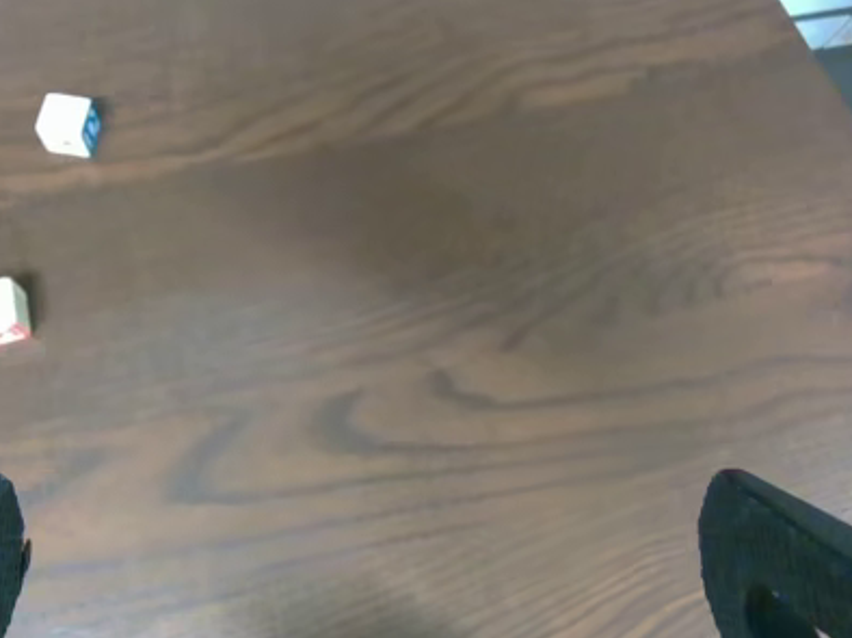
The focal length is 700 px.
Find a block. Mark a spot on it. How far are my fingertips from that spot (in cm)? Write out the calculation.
Where the fingertips would meet: pixel (348, 528), depth: about 9.5 cm
Block: pixel (70, 122), depth: about 47.2 cm
Ahead = object depth - fingertip depth = 47.2 - 9.5 = 37.7 cm
Right of the fingertips: about -18.9 cm
Down from the fingertips: about -13.5 cm
Total distance = sqrt(ahead^2 + right^2 + down^2) = sqrt(37.7^2 + (-18.9)^2 + (-13.5)^2) = 44.3 cm
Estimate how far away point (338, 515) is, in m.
0.416
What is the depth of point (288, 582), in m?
0.400
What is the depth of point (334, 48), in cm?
55.0
